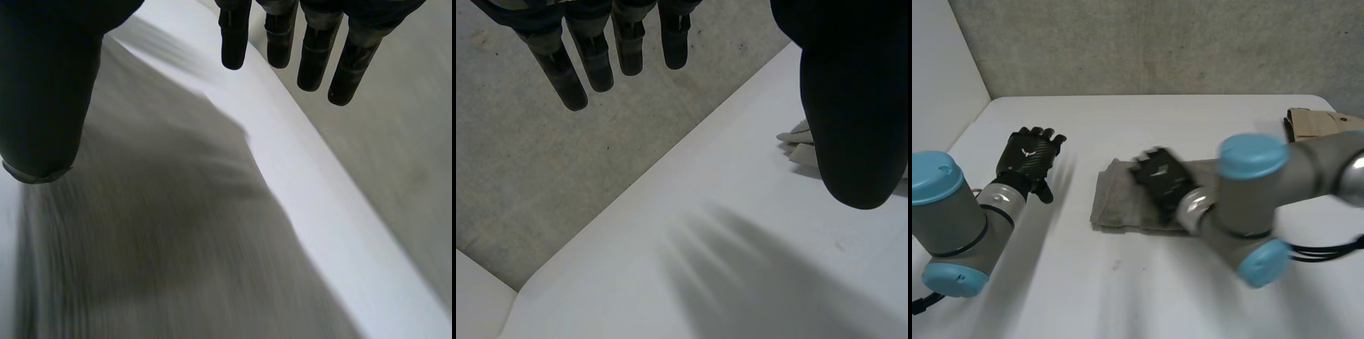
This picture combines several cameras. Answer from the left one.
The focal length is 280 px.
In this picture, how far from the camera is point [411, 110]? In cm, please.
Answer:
55.0cm
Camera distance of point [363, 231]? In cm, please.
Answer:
44.6cm
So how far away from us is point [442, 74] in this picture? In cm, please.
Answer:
52.0cm
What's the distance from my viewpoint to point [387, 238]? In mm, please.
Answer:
514mm
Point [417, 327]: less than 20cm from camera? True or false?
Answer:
false
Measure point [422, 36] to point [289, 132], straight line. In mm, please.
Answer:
333mm
